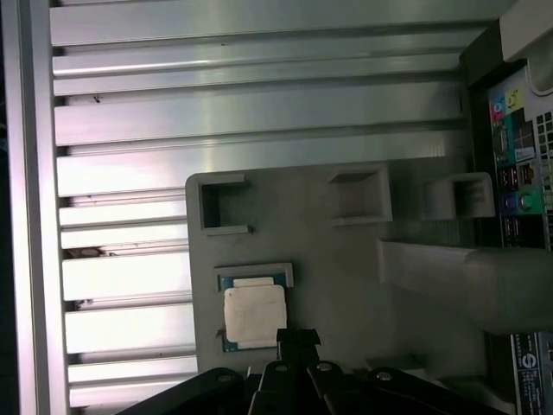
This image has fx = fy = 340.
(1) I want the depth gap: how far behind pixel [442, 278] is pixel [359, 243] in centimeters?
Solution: 9.9 cm
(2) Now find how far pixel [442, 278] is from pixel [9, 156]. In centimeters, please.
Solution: 31.1 cm
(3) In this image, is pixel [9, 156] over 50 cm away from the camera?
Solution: No
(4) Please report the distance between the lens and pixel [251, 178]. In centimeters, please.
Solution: 25.8 cm
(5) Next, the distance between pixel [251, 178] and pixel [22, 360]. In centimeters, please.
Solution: 21.9 cm
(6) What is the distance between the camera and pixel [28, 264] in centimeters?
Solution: 25.7 cm
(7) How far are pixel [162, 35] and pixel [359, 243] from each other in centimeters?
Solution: 22.3 cm
